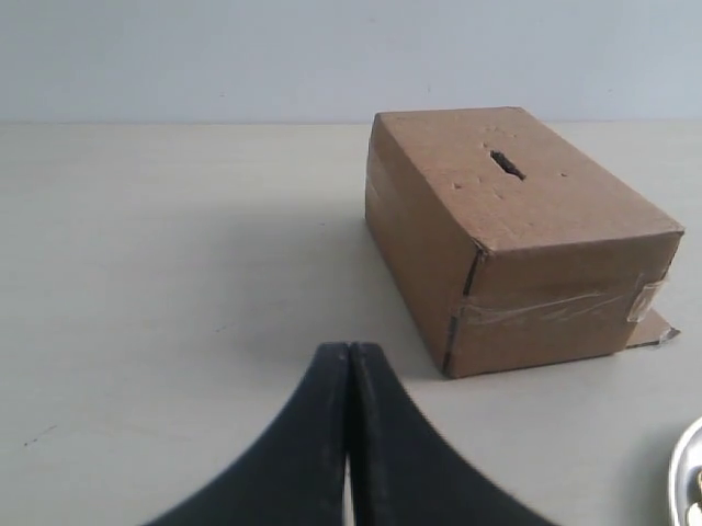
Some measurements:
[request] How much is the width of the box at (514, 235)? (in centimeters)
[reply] 21.1 cm
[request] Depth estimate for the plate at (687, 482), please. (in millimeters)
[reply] 287 mm
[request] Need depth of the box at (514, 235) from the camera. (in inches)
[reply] 11.6 in
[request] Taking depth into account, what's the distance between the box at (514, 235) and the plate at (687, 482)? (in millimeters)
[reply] 158 mm
